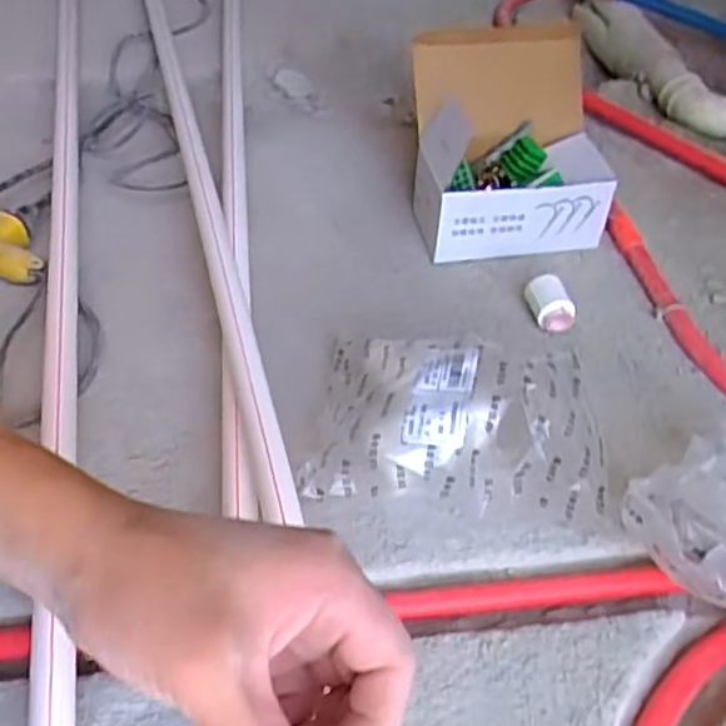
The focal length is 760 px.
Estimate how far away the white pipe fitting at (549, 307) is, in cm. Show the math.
Endpoints: (534, 277), (564, 331)
Real size ≈ 5.8 cm
Size in the image = √((564 − 534)² + (331 − 277)²) = 62 px
Depth = focal length × real size ÷ size in the image = 760 × 5.8 ÷ 62 = 71.1 cm
